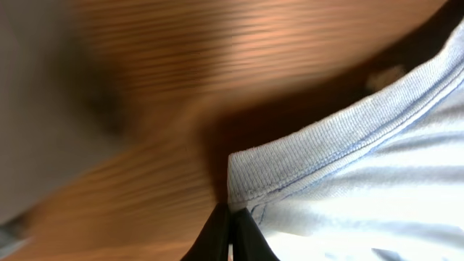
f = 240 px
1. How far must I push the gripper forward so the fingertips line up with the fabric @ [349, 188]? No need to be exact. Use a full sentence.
The remaining forward travel before the fingers are even with the fabric @ [349, 188] is 8cm.
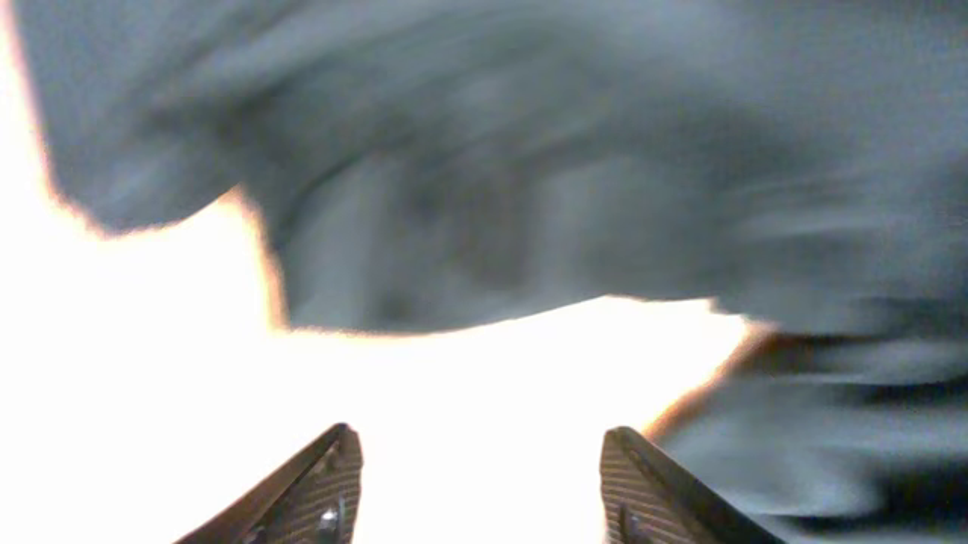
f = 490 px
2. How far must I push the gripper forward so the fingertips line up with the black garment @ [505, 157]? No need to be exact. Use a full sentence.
The remaining forward travel before the fingers are even with the black garment @ [505, 157] is 8cm.
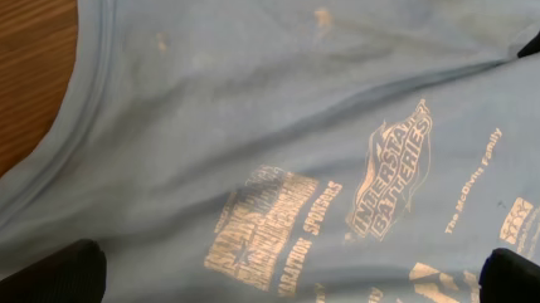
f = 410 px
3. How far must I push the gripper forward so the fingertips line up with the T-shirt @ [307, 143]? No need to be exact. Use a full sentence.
The remaining forward travel before the fingers are even with the T-shirt @ [307, 143] is 19cm.
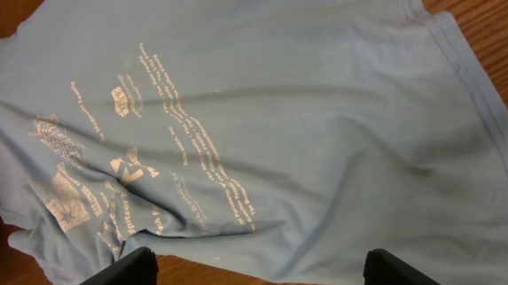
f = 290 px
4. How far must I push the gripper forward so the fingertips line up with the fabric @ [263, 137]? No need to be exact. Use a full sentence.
The remaining forward travel before the fingers are even with the fabric @ [263, 137] is 20cm.
